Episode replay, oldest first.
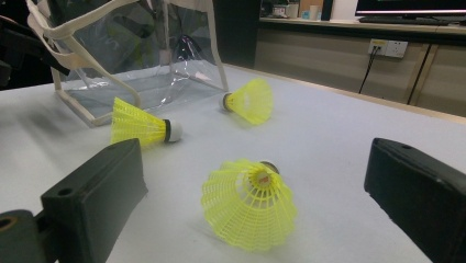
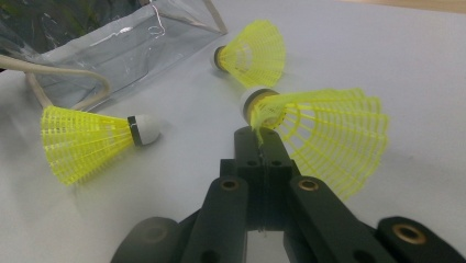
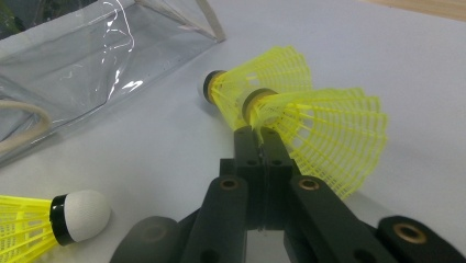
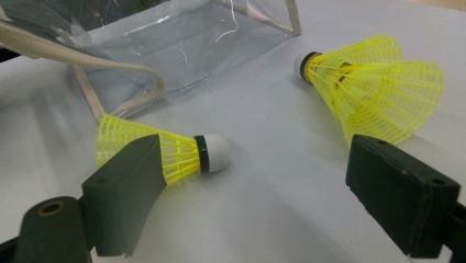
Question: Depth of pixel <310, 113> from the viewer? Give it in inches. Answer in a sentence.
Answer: The picture puts pixel <310, 113> at a depth of 7.8 inches.

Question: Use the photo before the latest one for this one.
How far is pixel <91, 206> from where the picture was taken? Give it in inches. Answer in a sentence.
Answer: Pixel <91, 206> has a depth from the camera of 4.9 inches.

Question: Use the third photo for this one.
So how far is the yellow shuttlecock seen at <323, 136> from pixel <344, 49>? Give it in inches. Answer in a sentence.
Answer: The vector from the yellow shuttlecock seen at <323, 136> to pixel <344, 49> has a length of 4.6 inches.

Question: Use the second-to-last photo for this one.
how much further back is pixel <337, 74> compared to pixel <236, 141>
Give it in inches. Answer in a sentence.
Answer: Behind pixel <236, 141>, at a greater camera distance, sits pixel <337, 74>, by 3.9 inches.

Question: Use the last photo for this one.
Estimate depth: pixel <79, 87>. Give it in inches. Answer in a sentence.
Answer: The depth of pixel <79, 87> is 11.1 inches.

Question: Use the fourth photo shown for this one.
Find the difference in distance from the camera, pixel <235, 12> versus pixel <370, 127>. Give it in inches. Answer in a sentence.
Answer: Relative to pixel <370, 127>, pixel <235, 12> is further back by 7.3 inches.

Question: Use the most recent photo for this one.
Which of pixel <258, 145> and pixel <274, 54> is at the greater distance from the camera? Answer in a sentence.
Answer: From the camera's viewpoint, the farther of pixel <258, 145> and pixel <274, 54> is pixel <274, 54>.

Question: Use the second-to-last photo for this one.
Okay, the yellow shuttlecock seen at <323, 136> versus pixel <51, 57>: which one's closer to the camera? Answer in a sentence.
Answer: Looking at the yellow shuttlecock seen at <323, 136> and pixel <51, 57>, what sits nearer the lens is the yellow shuttlecock seen at <323, 136>.

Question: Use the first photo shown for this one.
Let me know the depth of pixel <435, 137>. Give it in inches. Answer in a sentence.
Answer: The distance from the camera to pixel <435, 137> is 12.2 inches.

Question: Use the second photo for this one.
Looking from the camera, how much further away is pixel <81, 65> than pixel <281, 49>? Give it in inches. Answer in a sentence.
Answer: Along the optical axis, pixel <81, 65> is offset behind pixel <281, 49> by 5.0 inches.

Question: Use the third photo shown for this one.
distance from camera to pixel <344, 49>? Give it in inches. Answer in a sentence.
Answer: The range from the camera to pixel <344, 49> is 8.5 inches.

